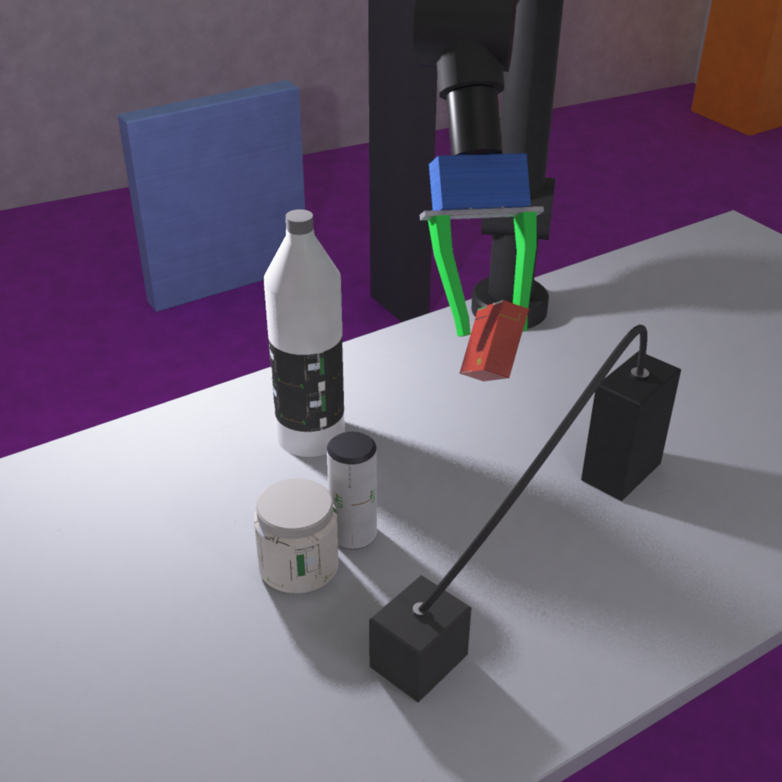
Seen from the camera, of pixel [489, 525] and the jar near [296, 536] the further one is the jar near [296, 536].
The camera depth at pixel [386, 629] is 37.2 inches.
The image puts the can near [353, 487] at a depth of 42.1 inches.
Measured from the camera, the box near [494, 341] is 38.8 inches away.
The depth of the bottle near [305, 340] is 45.5 inches.
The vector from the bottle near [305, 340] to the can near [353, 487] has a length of 7.5 inches.
